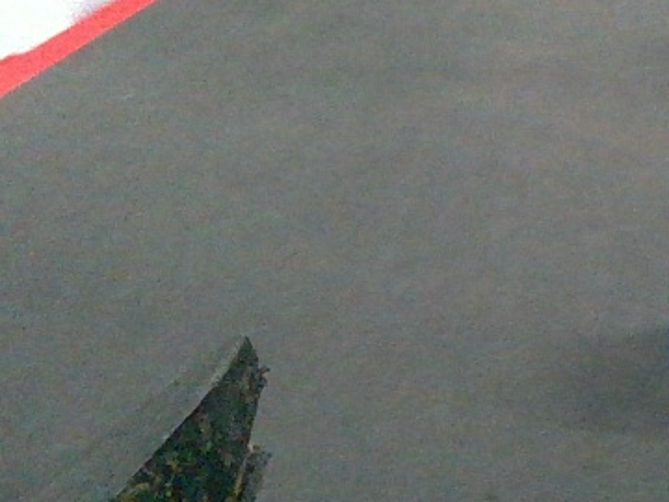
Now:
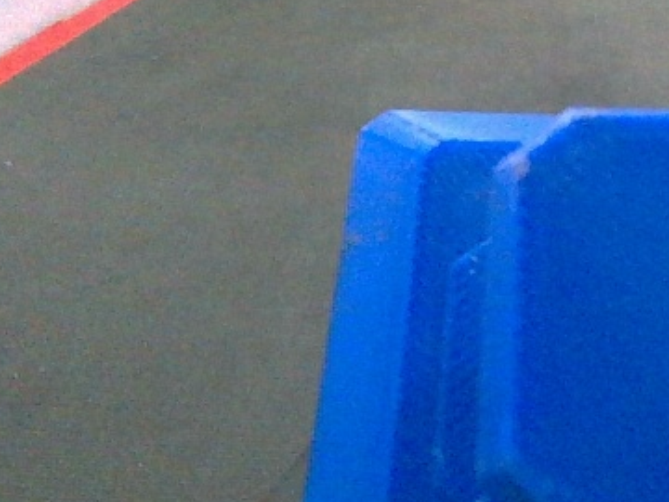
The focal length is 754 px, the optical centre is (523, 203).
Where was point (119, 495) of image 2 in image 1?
hidden
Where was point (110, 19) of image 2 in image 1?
out of view
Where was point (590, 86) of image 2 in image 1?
out of view
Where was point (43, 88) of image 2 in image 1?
[159, 26]
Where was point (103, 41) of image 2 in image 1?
out of view
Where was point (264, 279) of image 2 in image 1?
[358, 224]
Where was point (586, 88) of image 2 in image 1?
out of view
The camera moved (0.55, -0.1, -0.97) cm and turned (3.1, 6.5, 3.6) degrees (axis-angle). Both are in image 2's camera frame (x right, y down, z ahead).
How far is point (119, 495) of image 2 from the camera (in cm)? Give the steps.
In image 1: hidden, so can't triangulate
Estimated depth ~ 32.3 cm
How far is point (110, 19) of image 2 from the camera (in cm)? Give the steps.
In image 1: out of view, so can't triangulate
Estimated depth ~ 84.4 cm
